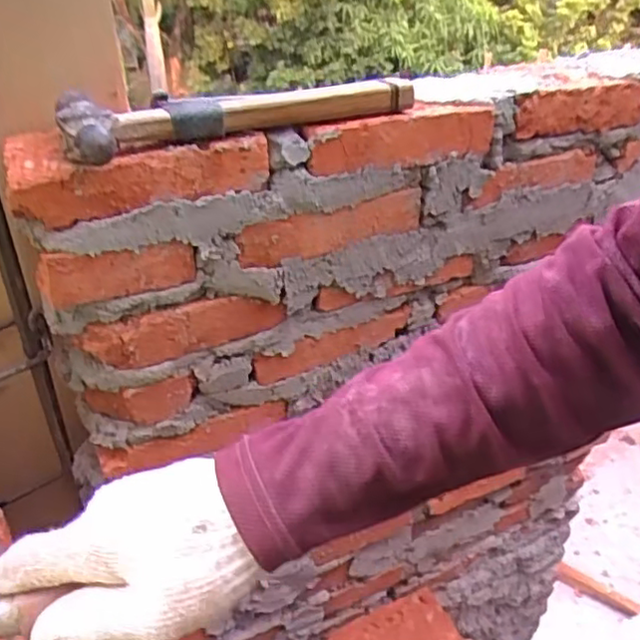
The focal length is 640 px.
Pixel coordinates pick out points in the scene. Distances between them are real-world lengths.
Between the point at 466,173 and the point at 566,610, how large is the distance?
2296 millimetres

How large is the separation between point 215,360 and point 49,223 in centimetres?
20.4

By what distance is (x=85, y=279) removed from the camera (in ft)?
1.678

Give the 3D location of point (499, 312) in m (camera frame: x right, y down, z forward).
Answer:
(0.095, -0.004, 0.339)

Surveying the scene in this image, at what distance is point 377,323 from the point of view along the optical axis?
0.697 metres

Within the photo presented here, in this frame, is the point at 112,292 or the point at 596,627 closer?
the point at 112,292

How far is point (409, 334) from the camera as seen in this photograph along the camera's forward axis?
2.405 ft

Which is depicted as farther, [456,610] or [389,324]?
[456,610]

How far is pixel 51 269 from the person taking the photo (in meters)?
0.495

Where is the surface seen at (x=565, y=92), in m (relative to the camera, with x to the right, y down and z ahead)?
(0.245, -0.227, 0.641)

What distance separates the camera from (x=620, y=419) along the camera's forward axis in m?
0.365

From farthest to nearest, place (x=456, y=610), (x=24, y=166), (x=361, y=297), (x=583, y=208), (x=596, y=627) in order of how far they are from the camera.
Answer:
(x=596, y=627), (x=456, y=610), (x=583, y=208), (x=361, y=297), (x=24, y=166)

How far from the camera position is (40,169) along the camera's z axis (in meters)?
0.469

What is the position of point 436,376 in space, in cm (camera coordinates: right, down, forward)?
(6.0, 2.9, 33.4)

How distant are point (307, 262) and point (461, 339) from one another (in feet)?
0.925

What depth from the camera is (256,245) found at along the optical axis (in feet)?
1.867

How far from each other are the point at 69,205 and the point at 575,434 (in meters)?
0.382

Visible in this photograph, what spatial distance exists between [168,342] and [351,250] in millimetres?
192

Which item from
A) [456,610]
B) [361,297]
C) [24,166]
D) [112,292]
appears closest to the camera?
[24,166]

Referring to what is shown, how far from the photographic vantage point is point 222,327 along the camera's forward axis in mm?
602

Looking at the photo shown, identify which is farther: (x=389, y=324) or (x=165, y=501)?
(x=389, y=324)

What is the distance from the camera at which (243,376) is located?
647 millimetres

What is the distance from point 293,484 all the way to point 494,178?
45.5cm
